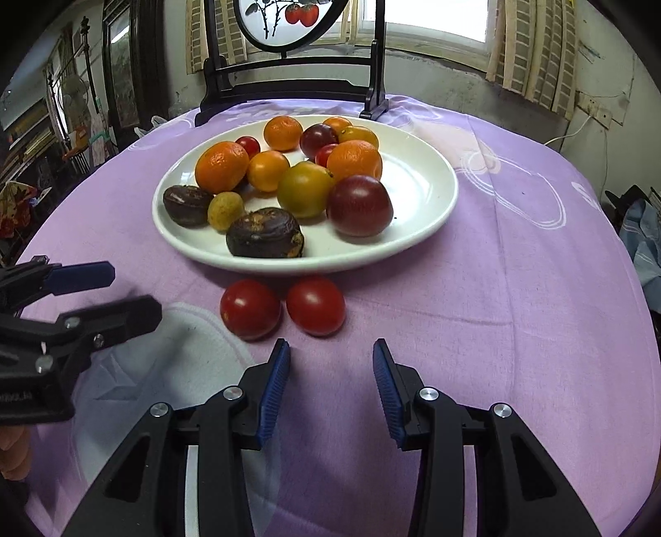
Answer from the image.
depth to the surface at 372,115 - 0.315 m
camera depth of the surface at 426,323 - 0.136 m
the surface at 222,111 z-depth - 0.430 m
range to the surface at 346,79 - 0.790 m
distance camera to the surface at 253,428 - 0.066 m
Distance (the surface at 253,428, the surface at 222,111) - 0.595 m
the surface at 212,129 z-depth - 0.334 m
